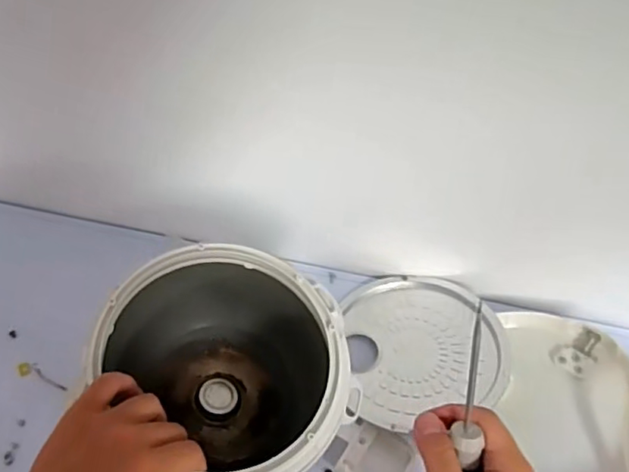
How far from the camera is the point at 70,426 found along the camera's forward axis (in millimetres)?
365

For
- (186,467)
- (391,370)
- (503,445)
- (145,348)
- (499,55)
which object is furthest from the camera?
(499,55)

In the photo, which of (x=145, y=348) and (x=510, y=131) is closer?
(x=145, y=348)

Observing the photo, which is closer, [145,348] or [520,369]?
[145,348]

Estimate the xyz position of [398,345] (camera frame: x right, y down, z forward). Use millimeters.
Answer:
(87, 120, 657)

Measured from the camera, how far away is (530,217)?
808 millimetres

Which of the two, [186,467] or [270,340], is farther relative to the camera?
[270,340]

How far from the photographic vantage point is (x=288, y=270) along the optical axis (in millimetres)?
481

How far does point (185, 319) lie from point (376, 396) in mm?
214

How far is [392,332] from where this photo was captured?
0.668 metres

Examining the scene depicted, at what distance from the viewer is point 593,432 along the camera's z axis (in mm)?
604

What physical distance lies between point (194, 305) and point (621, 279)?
0.527 metres

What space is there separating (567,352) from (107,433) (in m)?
0.493

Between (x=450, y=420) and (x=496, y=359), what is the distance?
20.7cm

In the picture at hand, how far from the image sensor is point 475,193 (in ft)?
2.726

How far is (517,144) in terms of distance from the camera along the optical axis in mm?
802

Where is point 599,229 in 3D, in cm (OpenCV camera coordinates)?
(33.7, -0.5, 77.9)

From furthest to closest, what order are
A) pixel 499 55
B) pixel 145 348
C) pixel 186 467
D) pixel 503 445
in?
pixel 499 55
pixel 145 348
pixel 503 445
pixel 186 467

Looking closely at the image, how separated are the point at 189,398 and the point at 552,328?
0.399 metres

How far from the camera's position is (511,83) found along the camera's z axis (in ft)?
2.641

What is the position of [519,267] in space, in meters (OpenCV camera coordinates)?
(0.262, 0.044, 0.824)

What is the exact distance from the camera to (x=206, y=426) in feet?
1.654

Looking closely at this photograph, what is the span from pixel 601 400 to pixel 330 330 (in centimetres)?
32.3
